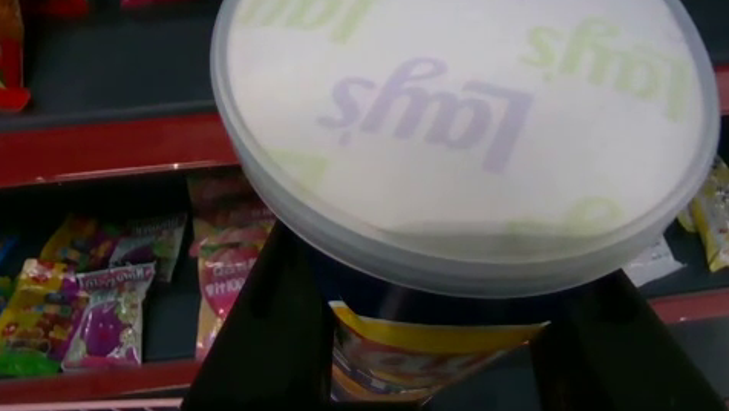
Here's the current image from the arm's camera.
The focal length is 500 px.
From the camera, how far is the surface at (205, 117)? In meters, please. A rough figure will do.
0.36 m

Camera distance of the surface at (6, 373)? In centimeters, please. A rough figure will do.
69 cm

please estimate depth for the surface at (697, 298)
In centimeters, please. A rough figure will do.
71 cm

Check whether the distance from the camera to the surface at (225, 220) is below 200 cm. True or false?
true

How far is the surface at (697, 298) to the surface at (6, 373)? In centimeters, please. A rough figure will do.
97 cm

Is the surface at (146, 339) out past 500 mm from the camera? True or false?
true

